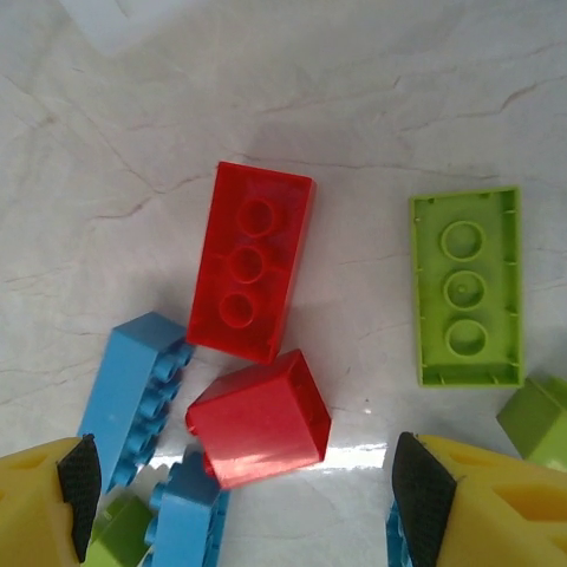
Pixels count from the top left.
Consider two statements: the blue brick at (137, 384) is to the right of the longer red lego at (260, 206), and the blue brick at (137, 384) is to the left of the longer red lego at (260, 206). Which statement holds, the second claim or the first claim?
A) the first claim
B) the second claim
B
If you crop this photo from the bottom edge upward, is the longer red lego at (260, 206) the last of the two to be cut away, compared with the blue brick at (137, 384)?
A) yes
B) no
A
To put a marker next to the longer red lego at (260, 206) on the side farthest from the blue brick at (137, 384), should it go on the left or right of the longer red lego at (260, 206) in the photo?
A) right
B) left
A
If the picture were flipped upside down, would the longer red lego at (260, 206) be above the small red lego at (260, 422)?
A) no
B) yes
A
